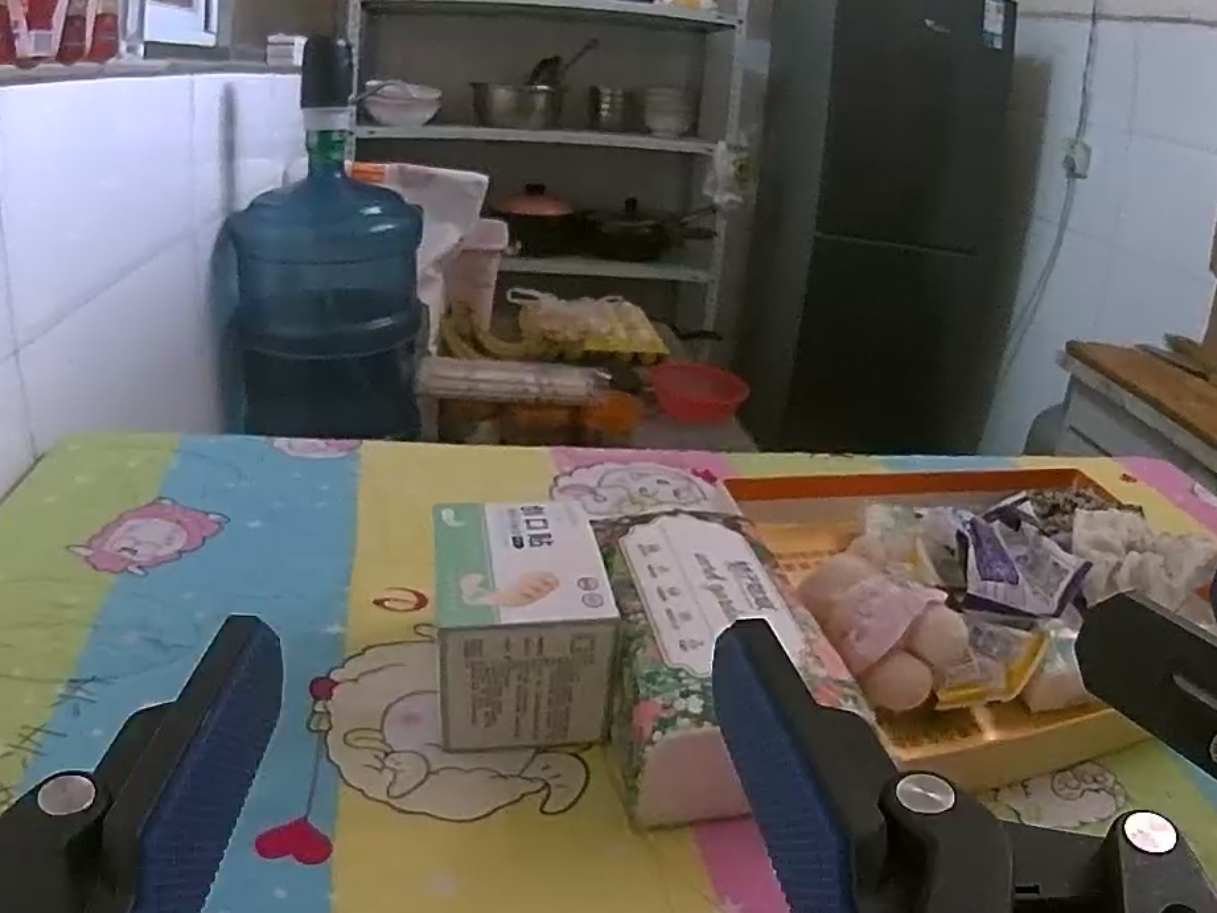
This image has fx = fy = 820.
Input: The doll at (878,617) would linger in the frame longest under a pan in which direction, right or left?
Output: right
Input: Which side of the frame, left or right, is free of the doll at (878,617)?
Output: left
